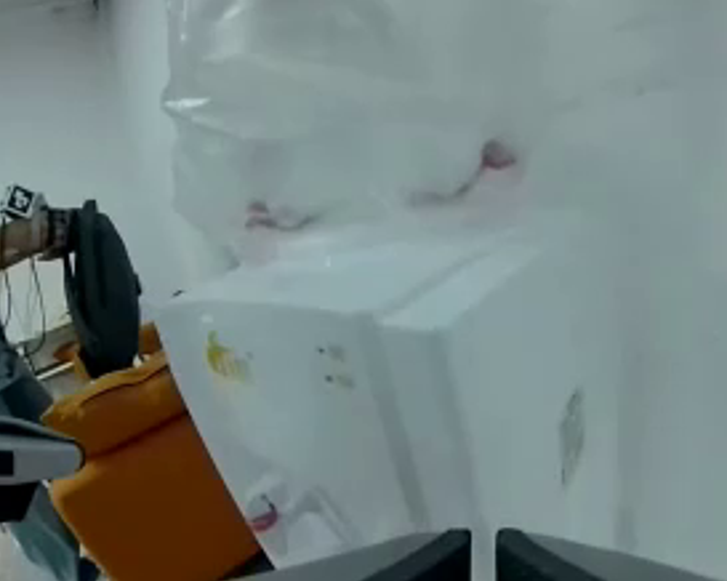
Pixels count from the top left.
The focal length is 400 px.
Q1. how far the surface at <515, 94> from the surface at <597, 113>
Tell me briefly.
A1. About 8.9 cm, straight-line.

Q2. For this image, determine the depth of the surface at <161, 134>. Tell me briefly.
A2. Depth: 171.8 cm.

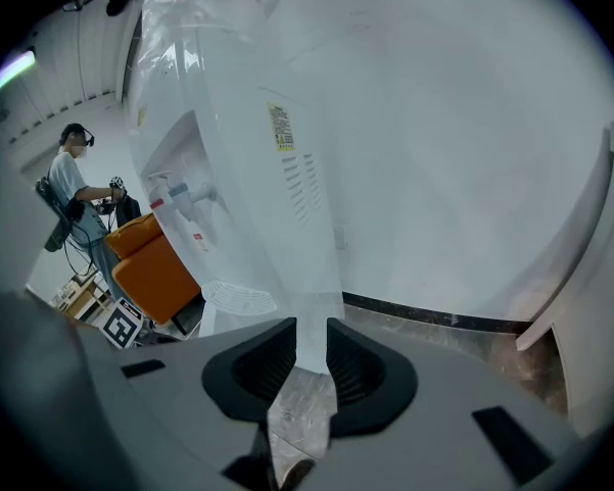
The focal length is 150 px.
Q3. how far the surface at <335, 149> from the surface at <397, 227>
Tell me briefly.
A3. About 25.6 cm, straight-line.

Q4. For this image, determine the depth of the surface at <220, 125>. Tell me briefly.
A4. Depth: 10.3 cm.

